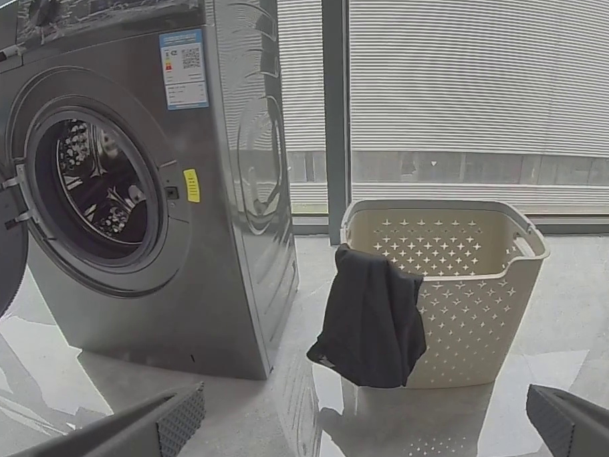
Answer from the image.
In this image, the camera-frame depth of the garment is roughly 55.5 centimetres.
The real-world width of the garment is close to 18.7 centimetres.
